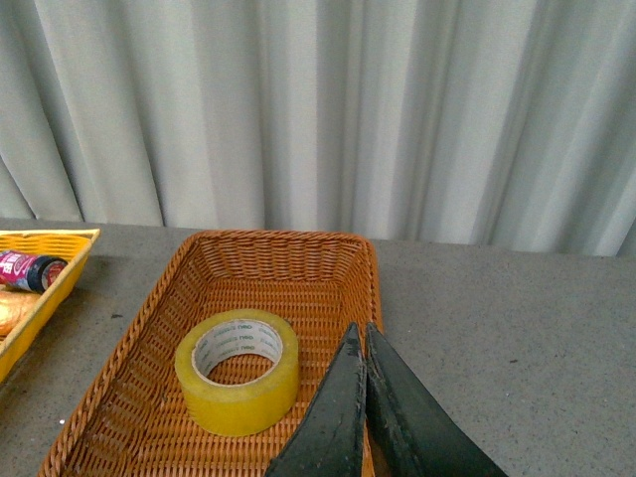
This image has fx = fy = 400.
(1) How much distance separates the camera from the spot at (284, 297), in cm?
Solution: 50.1 cm.
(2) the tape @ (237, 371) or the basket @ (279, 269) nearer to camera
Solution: The tape.
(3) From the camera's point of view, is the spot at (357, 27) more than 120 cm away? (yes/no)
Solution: No.
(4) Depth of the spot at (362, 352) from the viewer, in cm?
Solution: 8.6 cm.
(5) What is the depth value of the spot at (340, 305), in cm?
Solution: 48.8 cm.
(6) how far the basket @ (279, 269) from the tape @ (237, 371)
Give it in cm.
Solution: 16.0 cm.
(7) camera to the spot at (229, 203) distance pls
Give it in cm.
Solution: 63.1 cm.
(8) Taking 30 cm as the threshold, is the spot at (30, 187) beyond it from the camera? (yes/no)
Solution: Yes.
